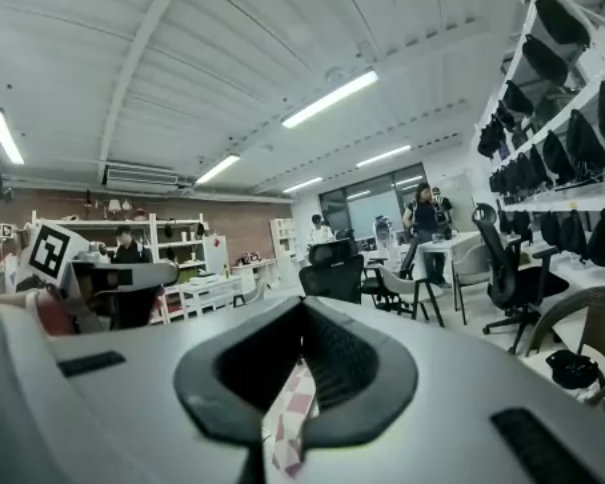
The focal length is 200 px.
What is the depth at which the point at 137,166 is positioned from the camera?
9.218 feet

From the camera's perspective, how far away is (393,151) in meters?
3.665

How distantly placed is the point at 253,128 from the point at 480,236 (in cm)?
351.0

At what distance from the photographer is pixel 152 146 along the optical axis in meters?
2.485

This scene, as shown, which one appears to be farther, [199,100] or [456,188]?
[456,188]

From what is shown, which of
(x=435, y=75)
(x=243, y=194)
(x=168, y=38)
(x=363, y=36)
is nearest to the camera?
(x=168, y=38)

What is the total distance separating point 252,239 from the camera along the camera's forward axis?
5325 mm

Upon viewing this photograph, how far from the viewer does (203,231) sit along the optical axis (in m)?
3.875

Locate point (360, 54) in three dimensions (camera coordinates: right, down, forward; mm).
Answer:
(613, -1910, 1468)

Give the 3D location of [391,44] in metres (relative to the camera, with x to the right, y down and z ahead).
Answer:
(0.931, -1.970, 1.335)

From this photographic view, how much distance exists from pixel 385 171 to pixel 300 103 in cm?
305.7

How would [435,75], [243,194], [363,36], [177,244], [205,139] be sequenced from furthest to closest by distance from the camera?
[243,194] → [177,244] → [205,139] → [435,75] → [363,36]

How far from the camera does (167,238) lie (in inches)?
137.74

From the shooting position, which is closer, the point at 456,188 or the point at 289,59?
the point at 289,59

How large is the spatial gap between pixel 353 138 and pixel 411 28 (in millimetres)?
2412

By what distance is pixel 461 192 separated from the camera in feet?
12.915

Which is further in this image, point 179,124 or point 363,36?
point 179,124

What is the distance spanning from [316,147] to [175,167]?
288.3 cm

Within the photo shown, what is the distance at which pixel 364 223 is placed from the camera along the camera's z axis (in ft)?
15.744

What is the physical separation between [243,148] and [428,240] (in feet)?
10.371

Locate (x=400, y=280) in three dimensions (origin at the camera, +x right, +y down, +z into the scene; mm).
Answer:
(852, 362, 1688)

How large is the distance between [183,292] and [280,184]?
3363 mm

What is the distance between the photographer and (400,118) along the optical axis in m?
2.910
